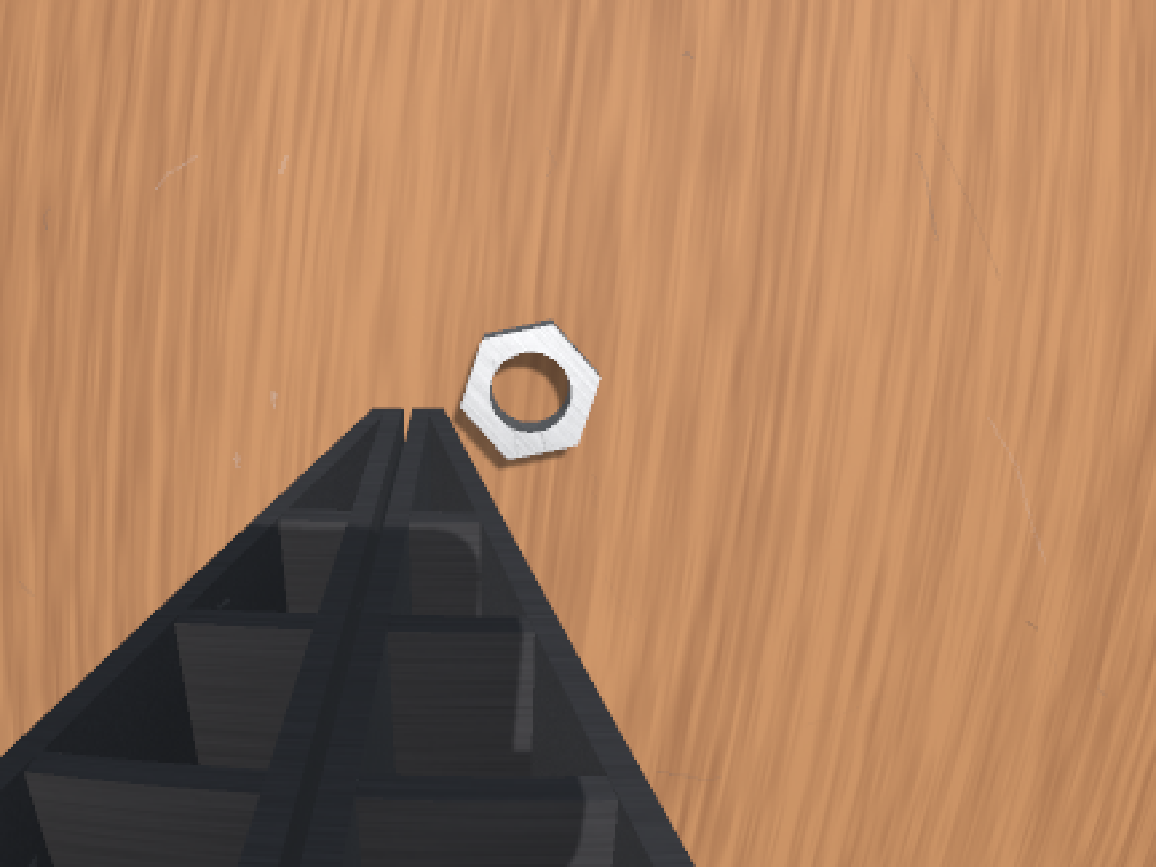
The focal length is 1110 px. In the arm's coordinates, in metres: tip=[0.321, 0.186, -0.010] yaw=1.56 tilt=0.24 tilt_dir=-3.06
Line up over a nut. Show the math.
Nut: at (536, 432)
Spot straight below the gripper: (432, 430)
Gap right in the image ≈ 0.015 m
Gap up in the image ≈ 0.001 m
Image right, in the arm's axes = (cos(yaw), sin(yaw)) = (cos(1.56), sin(1.56)) = (0.011, 1.000)
Image up, in the arm's axes = (-sin(yaw), cos(yaw)) = (-1.000, 0.011)
Move = gap right × image right + gap up × image up = 0.015 × (0.011, 1.000) + 0.001 × (-1.000, 0.011) = (-0.001, 0.015) m
Target = tip + move = (0.321, 0.186) + (-0.001, 0.015) = (0.320, 0.201) m
Distance to move = √((-0.001)² + 0.015²) = 0.015 m
Lined up already (within 0.02 m)? 0.015 < 0.02, so yes
